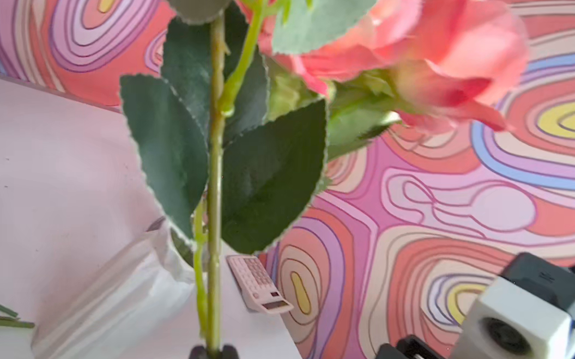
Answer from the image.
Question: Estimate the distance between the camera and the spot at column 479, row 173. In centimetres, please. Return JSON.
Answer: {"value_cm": 79.9}

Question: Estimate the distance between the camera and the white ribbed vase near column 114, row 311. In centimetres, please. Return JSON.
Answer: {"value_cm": 33.0}

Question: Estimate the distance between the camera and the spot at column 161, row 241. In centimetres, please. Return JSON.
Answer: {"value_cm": 31.8}

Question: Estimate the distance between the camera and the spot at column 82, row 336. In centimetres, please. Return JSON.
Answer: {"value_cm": 34.3}

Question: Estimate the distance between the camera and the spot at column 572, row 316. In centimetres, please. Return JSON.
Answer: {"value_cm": 19.7}

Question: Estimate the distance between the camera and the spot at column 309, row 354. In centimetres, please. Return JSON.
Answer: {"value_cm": 90.5}

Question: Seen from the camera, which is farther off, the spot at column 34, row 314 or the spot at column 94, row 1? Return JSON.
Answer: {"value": "spot at column 94, row 1"}

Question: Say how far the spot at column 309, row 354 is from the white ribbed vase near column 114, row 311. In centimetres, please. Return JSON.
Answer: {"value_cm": 66.5}

